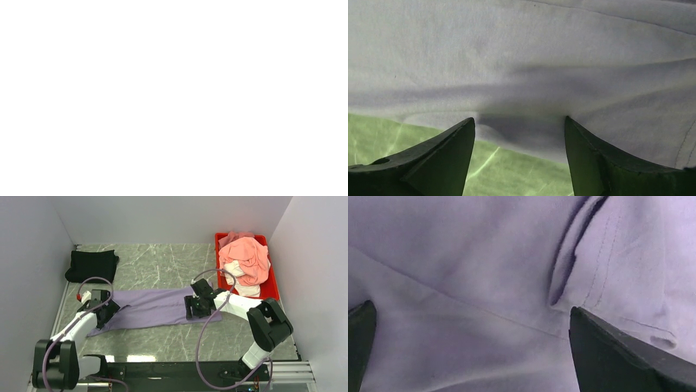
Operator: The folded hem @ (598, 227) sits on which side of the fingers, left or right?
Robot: right
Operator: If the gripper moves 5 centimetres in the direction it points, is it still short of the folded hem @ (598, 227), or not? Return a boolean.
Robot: false
